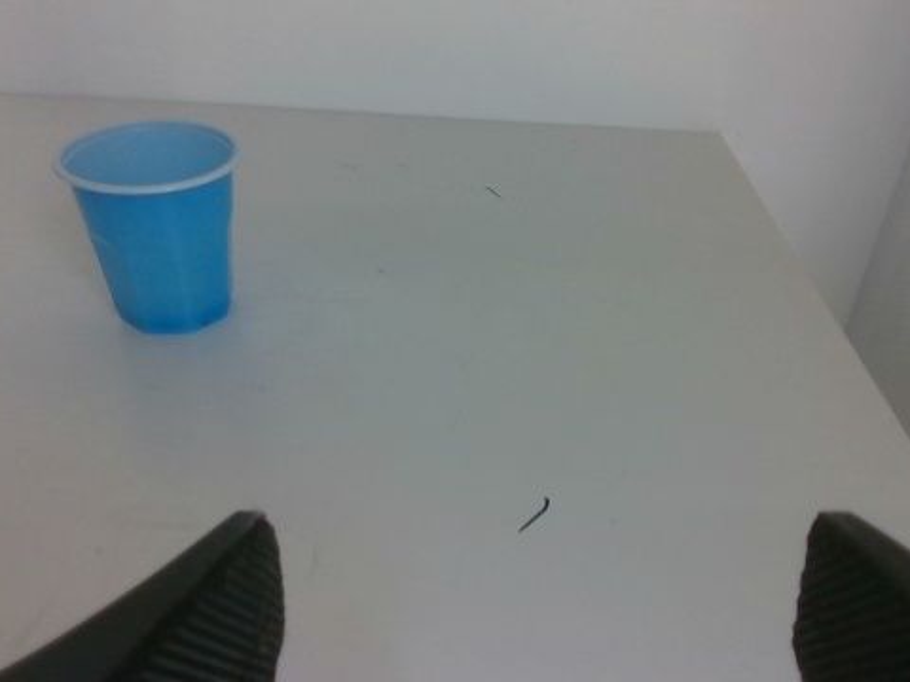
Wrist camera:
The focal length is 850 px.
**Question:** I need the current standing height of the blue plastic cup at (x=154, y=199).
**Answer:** 7 centimeters

